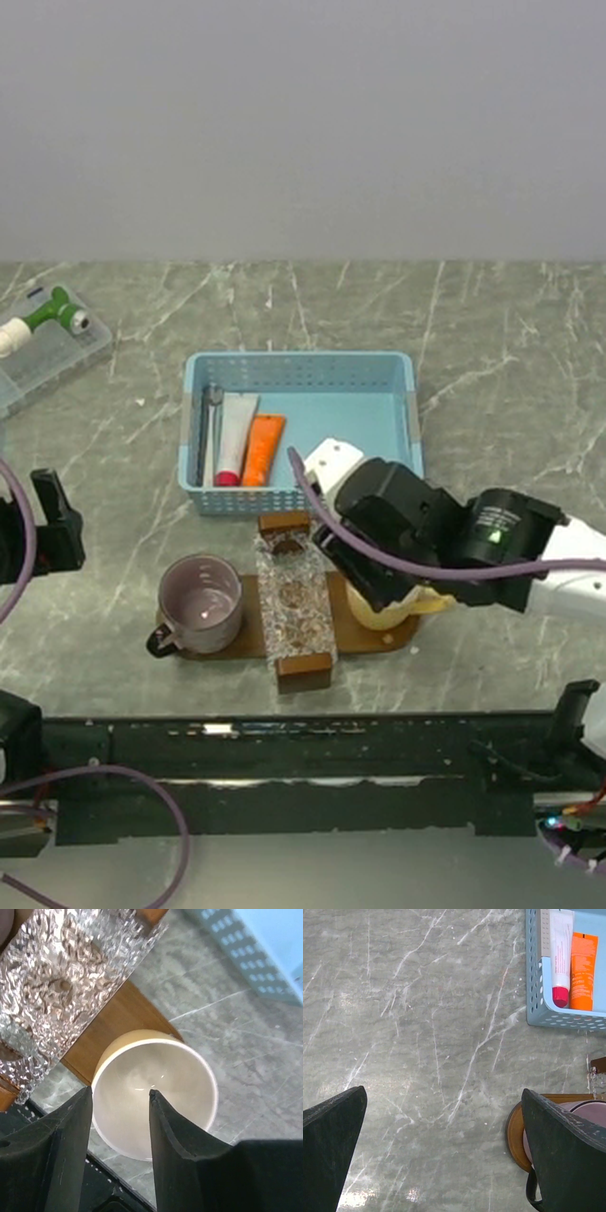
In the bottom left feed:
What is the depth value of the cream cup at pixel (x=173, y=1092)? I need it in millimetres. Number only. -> 231
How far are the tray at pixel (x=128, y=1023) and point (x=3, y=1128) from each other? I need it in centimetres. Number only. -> 18.3
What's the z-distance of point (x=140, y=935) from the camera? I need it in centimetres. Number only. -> 18.4
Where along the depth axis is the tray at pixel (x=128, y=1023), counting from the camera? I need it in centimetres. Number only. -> 25.9
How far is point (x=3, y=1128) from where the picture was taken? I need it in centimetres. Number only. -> 29.2
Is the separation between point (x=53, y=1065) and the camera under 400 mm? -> Yep.
